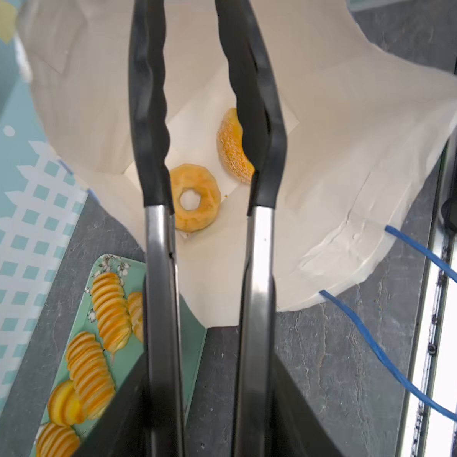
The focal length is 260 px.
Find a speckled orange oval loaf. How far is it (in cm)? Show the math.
Pixel: (92, 379)
Edges: (72, 380), (108, 368)
Apparent span = √((108 - 72)² + (380 - 368)²) = 38 px
Real span ≈ 6.4 cm
Distance = focal length × real span / apparent span = 260 × 6.4 / 38 = 43.8 cm
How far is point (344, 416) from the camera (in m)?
0.307
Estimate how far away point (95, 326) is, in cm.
52.7
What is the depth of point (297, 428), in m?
0.063
